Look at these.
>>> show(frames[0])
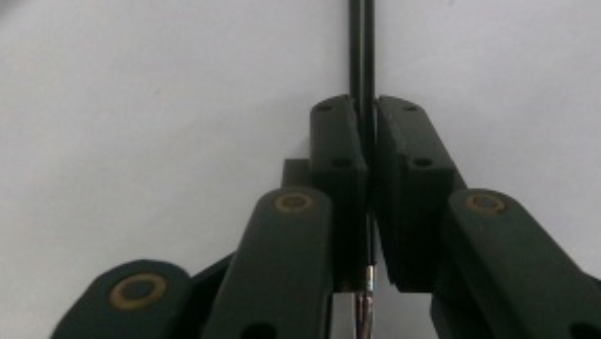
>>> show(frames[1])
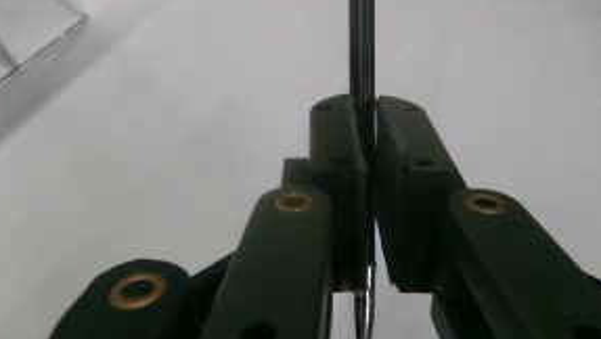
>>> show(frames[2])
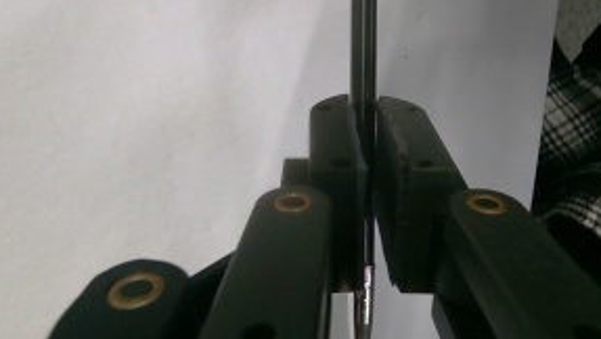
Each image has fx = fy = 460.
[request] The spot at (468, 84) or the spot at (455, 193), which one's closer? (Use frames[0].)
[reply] The spot at (455, 193) sits closer.
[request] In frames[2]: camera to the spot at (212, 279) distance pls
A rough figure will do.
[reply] Maybe 7 cm.
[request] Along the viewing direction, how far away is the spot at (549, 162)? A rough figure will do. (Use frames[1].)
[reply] That's 22 cm.
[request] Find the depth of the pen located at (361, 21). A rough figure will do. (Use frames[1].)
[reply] 10 cm or so.
